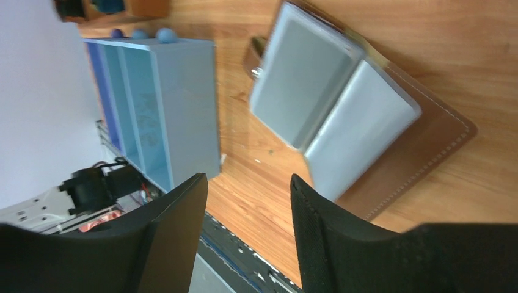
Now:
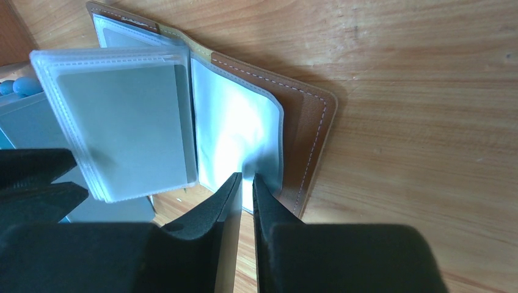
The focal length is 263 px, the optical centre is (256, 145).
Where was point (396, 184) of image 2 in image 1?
[494, 164]
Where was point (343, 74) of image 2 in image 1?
[481, 76]
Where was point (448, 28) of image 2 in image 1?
out of view
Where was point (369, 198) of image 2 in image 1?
[463, 174]
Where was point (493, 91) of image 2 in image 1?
out of view
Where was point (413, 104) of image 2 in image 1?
out of view
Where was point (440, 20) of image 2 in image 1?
out of view
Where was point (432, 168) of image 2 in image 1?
out of view
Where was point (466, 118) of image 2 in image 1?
out of view
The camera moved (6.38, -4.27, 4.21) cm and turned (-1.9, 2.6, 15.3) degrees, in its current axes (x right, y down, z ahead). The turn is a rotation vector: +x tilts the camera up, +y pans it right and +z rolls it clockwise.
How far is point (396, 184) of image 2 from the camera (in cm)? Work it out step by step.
Same point in image 1: (494, 164)
Lens distortion: small
Corrected for the turn = (494, 164) rotated by (1.9, -2.6, -15.3) degrees = (469, 95)
Disparity in y = 95 - 184 = -89 px
Pixels from centre = 95 - 145 = -50 px
Depth = (focal length * move down - pixels from centre * move ahead) / disparity = (263 * (-4.27) - (-50) * 4.21) / (-89) = (-1123.01 - (-210.5)) / (-89) = -912.51 / (-89) = 10.3 cm
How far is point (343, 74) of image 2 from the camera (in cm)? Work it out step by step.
Same point in image 1: (481, 76)
Lens distortion: small
Corrected for the turn = (481, 76) rotated by (1.9, -2.6, -15.3) degrees = (438, 15)
Disparity in x = 438 - 343 = 95 px
Pixels from centre = 438 - 256 = 182 px
Depth = (focal length * move right - pixels from centre * move ahead) / disparity = (263 * 6.38 - 182 * 4.21) / 95 = (1677.94 - 766.22) / 95 = 911.72 / 95 = 9.6 cm
